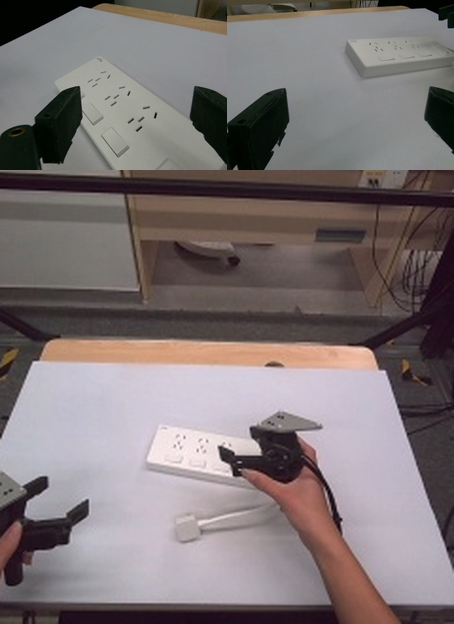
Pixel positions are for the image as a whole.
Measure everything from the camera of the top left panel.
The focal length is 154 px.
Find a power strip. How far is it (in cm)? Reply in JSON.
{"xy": [128, 113], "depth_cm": 16.7}
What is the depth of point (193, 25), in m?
0.357
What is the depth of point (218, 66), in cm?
22.8
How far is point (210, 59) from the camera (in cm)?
24.1
